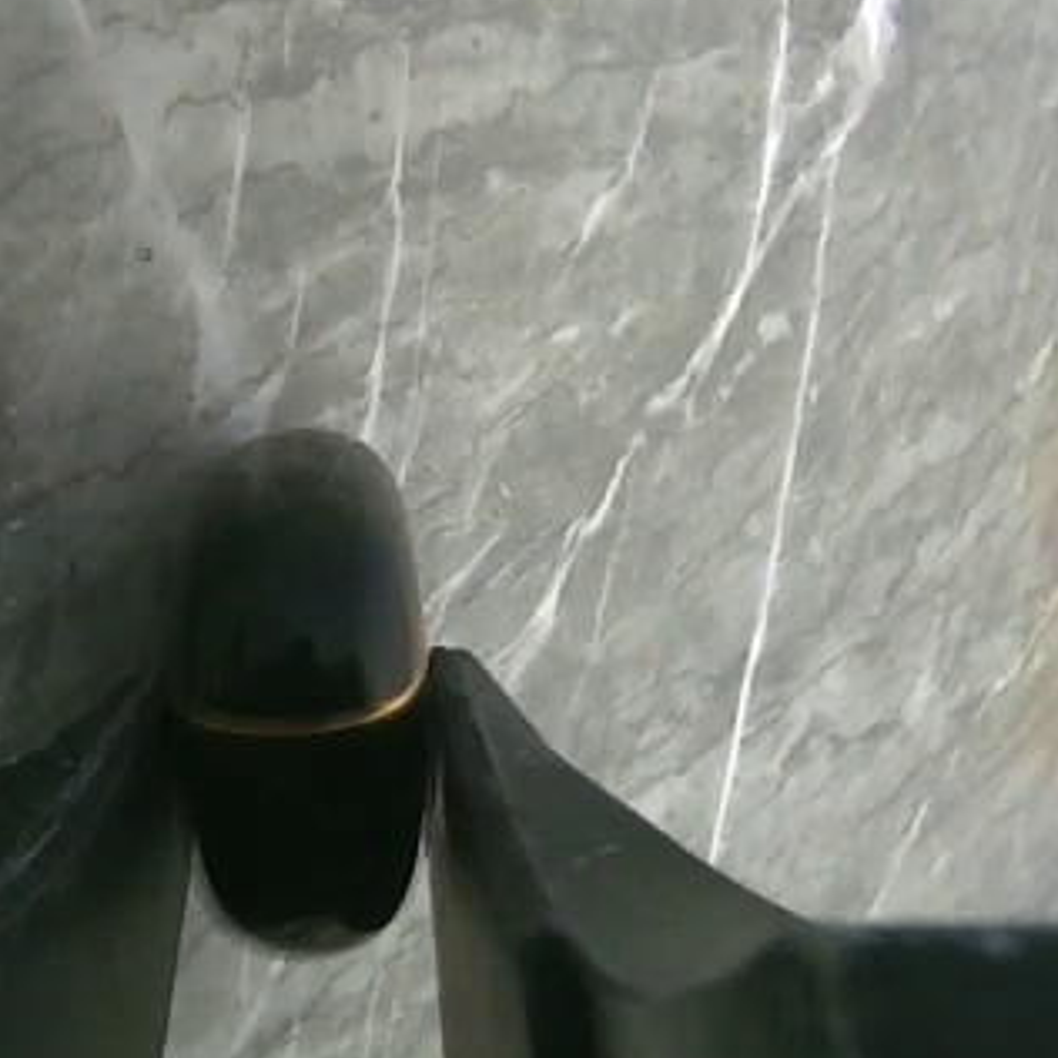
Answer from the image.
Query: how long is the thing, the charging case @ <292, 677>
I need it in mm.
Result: 52 millimeters.
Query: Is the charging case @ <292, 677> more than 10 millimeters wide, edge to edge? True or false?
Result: True.
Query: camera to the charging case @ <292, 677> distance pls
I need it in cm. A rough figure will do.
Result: 11 centimeters.
